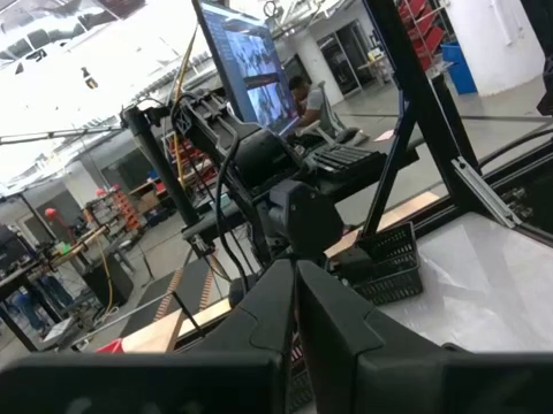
1. Let me know the depth of the spot at x=332, y=319. Give it in centimetres.
7.0 cm, roughly.
2. What's the depth to the spot at x=107, y=202 (centimetres)?
Approximately 481.2 cm.
3. Of the spot at x=363, y=73 and the spot at x=472, y=332, which sits deeper in the scene?
The farther one is the spot at x=363, y=73.
4. Calculate the distance from the spot at x=363, y=73 to the spot at x=354, y=167. Give it in centimetres.
My estimate is 443.8 cm.
5. Which has the lower depth value, the spot at x=325, y=201 or the spot at x=354, y=167?
The spot at x=325, y=201 is nearer.
6. What's the depth to the spot at x=47, y=202 (centimetres)?
Maybe 482.4 cm.
